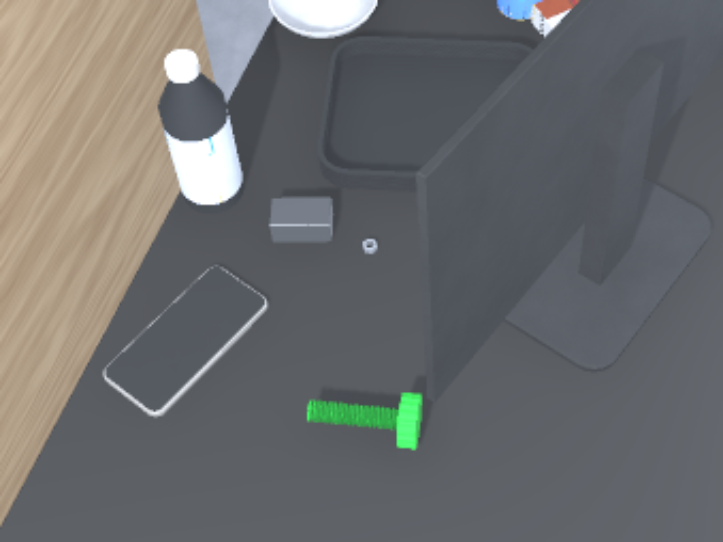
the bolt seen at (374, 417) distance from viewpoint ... 1.17 meters.
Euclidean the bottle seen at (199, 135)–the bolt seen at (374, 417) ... 0.31 meters.
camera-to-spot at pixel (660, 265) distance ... 1.26 meters.
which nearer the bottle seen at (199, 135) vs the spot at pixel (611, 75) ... The spot at pixel (611, 75).
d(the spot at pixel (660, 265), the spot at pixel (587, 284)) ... 0.07 meters.
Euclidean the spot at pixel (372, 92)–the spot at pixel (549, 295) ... 0.32 meters.
